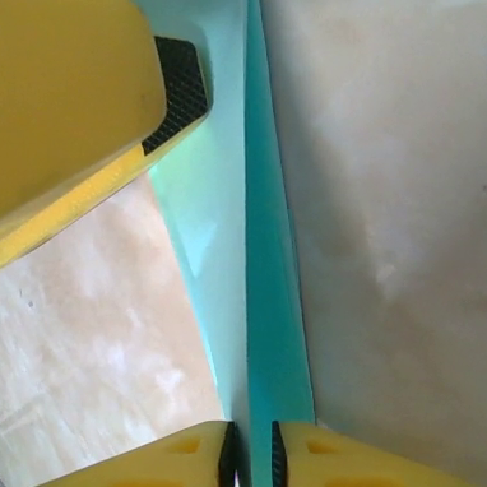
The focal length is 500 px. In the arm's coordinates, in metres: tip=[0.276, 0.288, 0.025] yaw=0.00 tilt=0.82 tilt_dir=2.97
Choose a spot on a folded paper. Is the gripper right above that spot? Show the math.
Folded paper: pixel (270, 301)
Where the gripper would land: (259, 441)
Error right in the image ≈ -0.005 m (measured in the arm's xy plane; from this camera angle, the point appears right of the landing spot)
Error up in the image ≈ 0.024 m
Image right, in the arm's axes = (cos(yaw), sin(yaw)) = (cos(0.00), sin(0.00)) = (1.000, 0.000)
Image up, in the arm's axes = (-sin(yaw), cos(yaw)) = (0.000, 1.000)
Move = error right × image right + error up × image up = -0.005 × (1.000, 0.000) + 0.024 × (0.000, 1.000) = (-0.005, 0.024) m
New position = tip + move = (0.276, 0.288) + (-0.005, 0.024) = (0.271, 0.312) m
Length of the move = √((-0.005)² + 0.024²) = 0.025 m
Lined up (within 0.02 m)? 0.025 ≥ 0.02, so no
